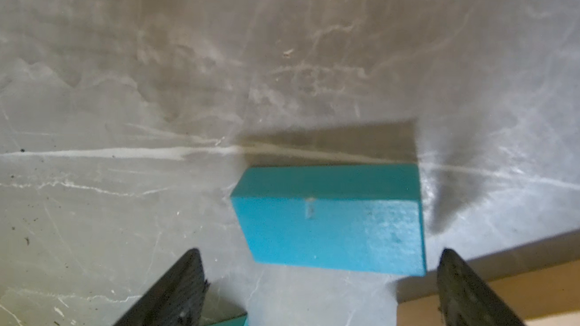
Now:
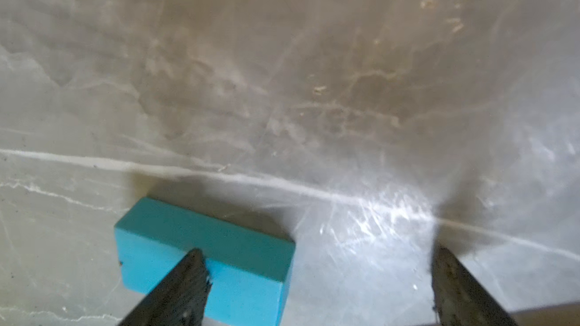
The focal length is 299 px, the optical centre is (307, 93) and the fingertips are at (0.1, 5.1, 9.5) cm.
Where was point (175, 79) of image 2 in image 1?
[164, 64]
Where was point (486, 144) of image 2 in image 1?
[451, 82]
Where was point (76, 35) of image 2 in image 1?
[77, 39]
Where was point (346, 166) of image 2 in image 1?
[325, 123]
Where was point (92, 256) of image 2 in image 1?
[127, 239]
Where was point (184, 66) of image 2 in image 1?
[168, 51]
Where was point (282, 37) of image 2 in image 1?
[246, 8]
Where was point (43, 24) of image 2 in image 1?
[50, 34]
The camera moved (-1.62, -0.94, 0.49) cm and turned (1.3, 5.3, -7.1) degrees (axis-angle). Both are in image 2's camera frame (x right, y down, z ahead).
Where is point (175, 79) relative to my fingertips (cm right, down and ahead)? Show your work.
Same point in image 1: (164, 64)
Lens distortion: small
Without the rotation = (164, 64) rotated by (-1.3, -5.3, 7.1) degrees = (133, 50)
Disparity in x = 133 − 175 = -42 px
Pixels from centre = 133 − 307 = -174 px
Depth = (focal length × move right − pixels from centre × move ahead) ÷ disparity = (299 × (-1.62) − (-174) × 0.49) ÷ (-42) = (-484.38 − (-85.26)) ÷ (-42) = -399.12 ÷ (-42) = 9.5 cm
Right of the camera = (x − centre x) × depth ÷ focal length = (175 − 307) × 9.5 ÷ 299 = -4.2 cm
Down from the camera = (y − centre y) × depth ÷ focal length = (79 − 93) × 9.5 ÷ 299 = -0.4 cm
Offset = (right, down, depth) − fingertips = (-4.2, -0.4, 9.5) − (0.1, 5.1, 9.5) = (-4.3, -5.5, 0.0) cm
Is that point where the fingertips would close? no
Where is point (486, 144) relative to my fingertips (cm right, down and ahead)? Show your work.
Same point in image 1: (451, 82)
Lens distortion: small
Without the rotation = (451, 82) rotated by (-1.3, -5.3, 7.1) degrees = (418, 105)
Disparity in x = 418 − 486 = -68 px
Pixels from centre = 418 − 307 = 111 px
Depth = (focal length × move right − pixels from centre × move ahead) ÷ disparity = (299 × (-1.62) − 111 × 0.49) ÷ (-68) = (-484.38 − 54.39) ÷ (-68) = -538.77 ÷ (-68) = 7.9 cm
Right of the camera = (x − centre x) × depth ÷ focal length = (486 − 307) × 7.9 ÷ 299 = 4.7 cm
Down from the camera = (y − centre y) × depth ÷ focal length = (144 − 93) × 7.9 ÷ 299 = 1.3 cm
Offset = (right, down, depth) − fingertips = (4.7, 1.3, 7.9) − (0.1, 5.1, 9.5) = (4.6, -3.8, -1.6) cm
Is that point where the fingertips would close? no
